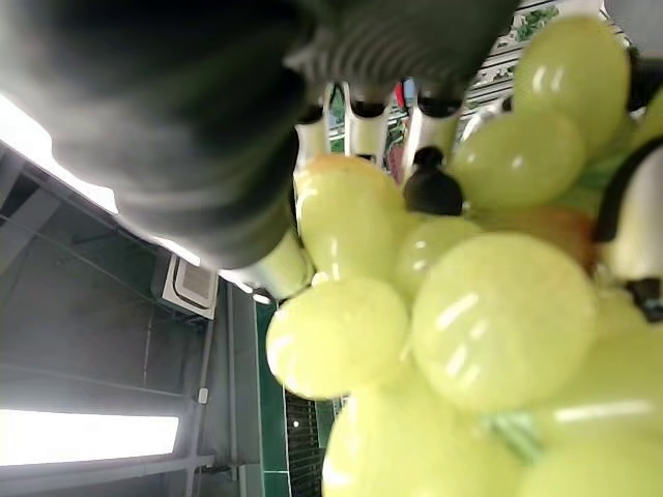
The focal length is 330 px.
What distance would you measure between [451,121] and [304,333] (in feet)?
0.271

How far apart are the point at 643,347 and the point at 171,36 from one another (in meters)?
0.094

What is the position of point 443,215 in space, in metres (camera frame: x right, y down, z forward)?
(0.036, -0.014, 0.092)

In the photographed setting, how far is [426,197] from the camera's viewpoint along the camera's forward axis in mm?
97

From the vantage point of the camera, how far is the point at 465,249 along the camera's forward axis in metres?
0.071

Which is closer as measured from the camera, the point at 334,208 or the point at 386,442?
the point at 386,442

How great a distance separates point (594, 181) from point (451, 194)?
1.56 inches

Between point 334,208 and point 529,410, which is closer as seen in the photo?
point 529,410

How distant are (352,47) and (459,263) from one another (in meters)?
0.048

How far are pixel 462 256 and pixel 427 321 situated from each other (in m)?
0.016

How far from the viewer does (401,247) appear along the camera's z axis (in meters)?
0.091

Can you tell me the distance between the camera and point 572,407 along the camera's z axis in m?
0.062

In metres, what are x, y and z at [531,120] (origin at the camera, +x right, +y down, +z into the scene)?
(0.058, -0.038, 0.087)

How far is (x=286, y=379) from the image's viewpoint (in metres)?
0.093

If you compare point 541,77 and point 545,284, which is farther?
point 541,77

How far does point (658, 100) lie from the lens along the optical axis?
0.277 feet

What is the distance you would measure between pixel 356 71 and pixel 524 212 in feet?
0.200

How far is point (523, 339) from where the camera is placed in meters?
0.061

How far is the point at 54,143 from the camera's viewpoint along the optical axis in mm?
55

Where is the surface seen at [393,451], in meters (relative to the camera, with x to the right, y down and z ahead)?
(0.017, 0.041, 0.072)

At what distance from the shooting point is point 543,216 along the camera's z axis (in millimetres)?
89
